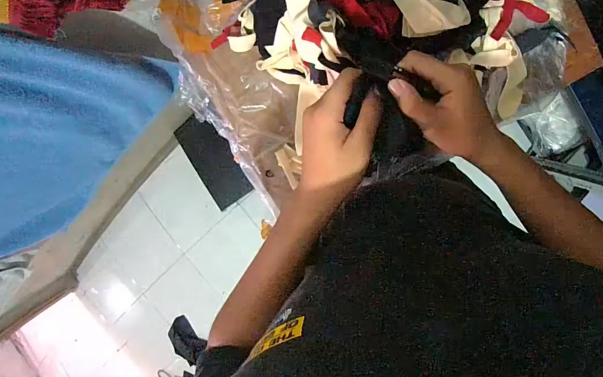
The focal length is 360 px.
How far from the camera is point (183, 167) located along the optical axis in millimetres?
1574

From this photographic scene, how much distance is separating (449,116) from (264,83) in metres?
0.448

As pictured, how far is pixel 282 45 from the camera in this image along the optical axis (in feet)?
2.062

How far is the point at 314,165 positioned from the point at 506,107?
44.0cm

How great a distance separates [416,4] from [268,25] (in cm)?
28.9

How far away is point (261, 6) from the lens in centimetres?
60.9

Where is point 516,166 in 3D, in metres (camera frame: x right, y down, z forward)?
(0.220, -0.026, 0.321)

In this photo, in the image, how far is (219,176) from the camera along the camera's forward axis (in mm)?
1546

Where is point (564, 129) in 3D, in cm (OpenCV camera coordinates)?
(96.2, -24.1, 104.4)

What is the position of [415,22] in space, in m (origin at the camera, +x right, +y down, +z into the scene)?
(0.160, -0.251, 0.470)

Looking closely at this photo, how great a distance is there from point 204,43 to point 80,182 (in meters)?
0.564

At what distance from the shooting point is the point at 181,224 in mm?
1635

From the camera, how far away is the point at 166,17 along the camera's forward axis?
57.7 centimetres

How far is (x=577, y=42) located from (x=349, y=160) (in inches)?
25.25

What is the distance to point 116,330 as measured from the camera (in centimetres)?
200.0

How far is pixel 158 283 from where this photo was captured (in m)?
1.785

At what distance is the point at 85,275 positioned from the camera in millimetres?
1909
